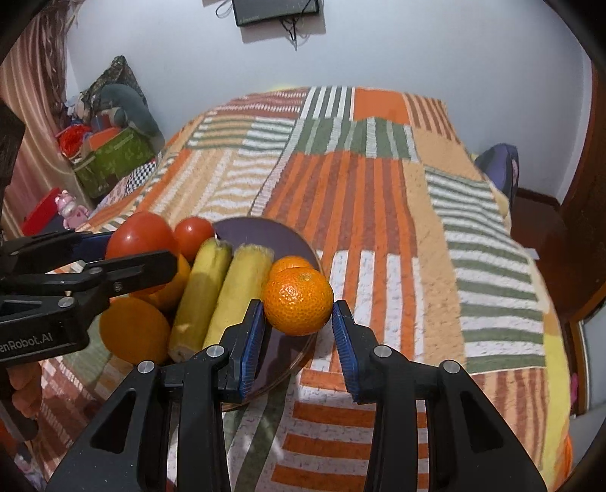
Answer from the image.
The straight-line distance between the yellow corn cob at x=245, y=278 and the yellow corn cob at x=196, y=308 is 1.8 in.
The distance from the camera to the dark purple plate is 5.6 in.
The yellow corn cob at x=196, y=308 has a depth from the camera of 6.2 in.
